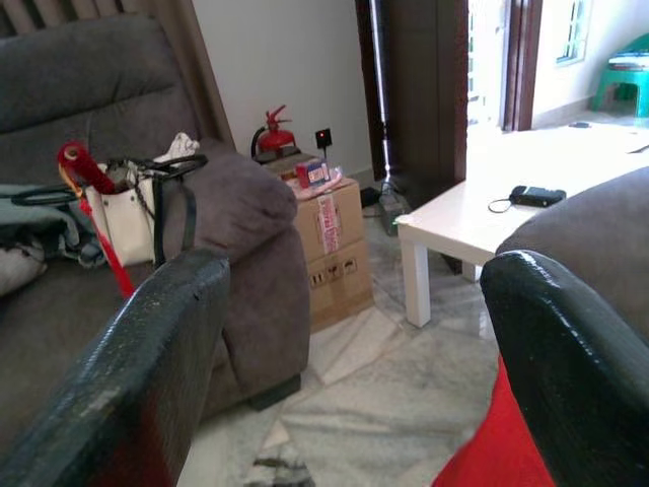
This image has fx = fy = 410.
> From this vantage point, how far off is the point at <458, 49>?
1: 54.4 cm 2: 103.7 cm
2
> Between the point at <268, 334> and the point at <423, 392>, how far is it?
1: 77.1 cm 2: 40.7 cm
2
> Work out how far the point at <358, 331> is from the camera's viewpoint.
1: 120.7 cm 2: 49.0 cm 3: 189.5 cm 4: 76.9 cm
1
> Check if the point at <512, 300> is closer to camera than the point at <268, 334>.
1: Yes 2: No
1
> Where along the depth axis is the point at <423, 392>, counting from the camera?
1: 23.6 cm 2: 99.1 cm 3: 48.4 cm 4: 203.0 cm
2
